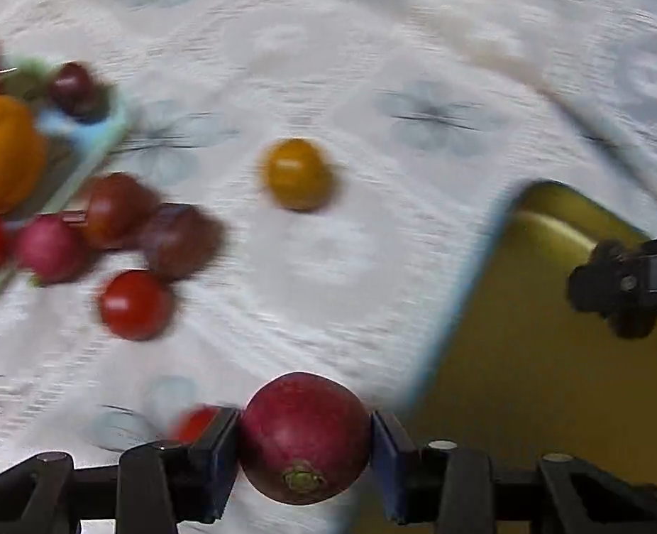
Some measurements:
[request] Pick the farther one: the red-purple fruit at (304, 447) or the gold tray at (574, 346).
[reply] the gold tray
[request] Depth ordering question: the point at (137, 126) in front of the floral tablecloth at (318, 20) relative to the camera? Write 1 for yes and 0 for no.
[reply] 1
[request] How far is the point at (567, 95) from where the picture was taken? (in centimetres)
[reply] 36.2 centimetres
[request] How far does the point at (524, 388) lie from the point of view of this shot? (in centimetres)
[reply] 25.4 centimetres
